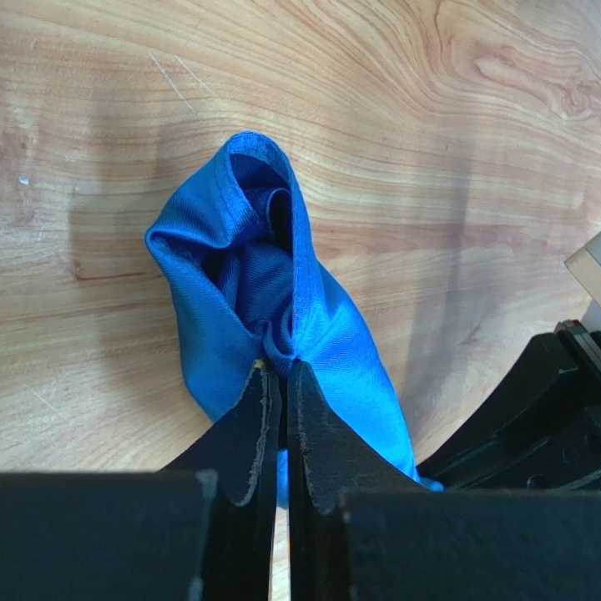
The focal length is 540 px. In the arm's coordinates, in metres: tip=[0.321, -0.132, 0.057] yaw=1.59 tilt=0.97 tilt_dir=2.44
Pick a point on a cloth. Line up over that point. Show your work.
Cloth: pixel (263, 303)
Spot straight below the gripper: (182, 337)
Error right in the picture ~ -0.007 m (measured parallel to the ground, though from here the point appears right of the landing spot)
Error up in the picture ~ 0.021 m
Picture right, in the arm's axes = (cos(yaw), sin(yaw)) = (cos(1.59), sin(1.59)) = (-0.019, 1.000)
Picture up, in the arm's axes = (-sin(yaw), cos(yaw)) = (-1.000, -0.019)
Move = error right * picture right + error up * picture up = -0.007 * (-0.019, 1.000) + 0.021 * (-1.000, -0.019) = (-0.021, -0.007) m
New position = tip + move = (0.321, -0.132) + (-0.021, -0.007) = (0.300, -0.139) m
Distance to move = sqrt((-0.021)**2 + (-0.007)**2) = 0.022 m
Already lined up (within 0.02 m)? 0.022 >= 0.02, so no
